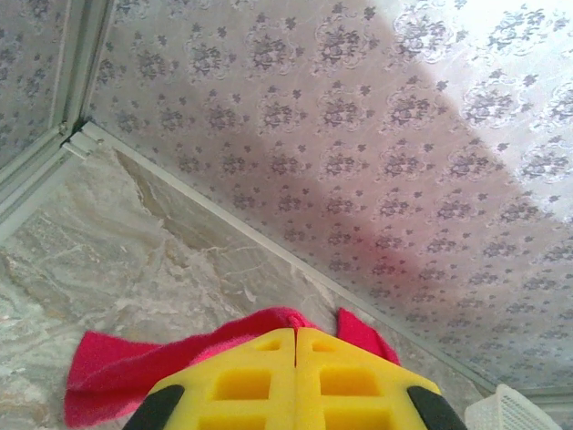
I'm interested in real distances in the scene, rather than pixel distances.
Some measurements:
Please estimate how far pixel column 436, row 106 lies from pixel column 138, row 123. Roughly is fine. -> 0.44 metres
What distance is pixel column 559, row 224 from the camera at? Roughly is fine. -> 0.50 metres
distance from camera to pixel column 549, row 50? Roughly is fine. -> 0.35 metres
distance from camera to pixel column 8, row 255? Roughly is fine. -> 0.44 metres
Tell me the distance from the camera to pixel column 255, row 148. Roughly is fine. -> 0.55 metres
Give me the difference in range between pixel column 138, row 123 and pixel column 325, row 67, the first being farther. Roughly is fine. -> 0.15 metres
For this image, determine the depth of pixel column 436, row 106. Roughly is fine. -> 0.42 metres
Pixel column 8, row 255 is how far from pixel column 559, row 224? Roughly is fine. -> 0.74 metres
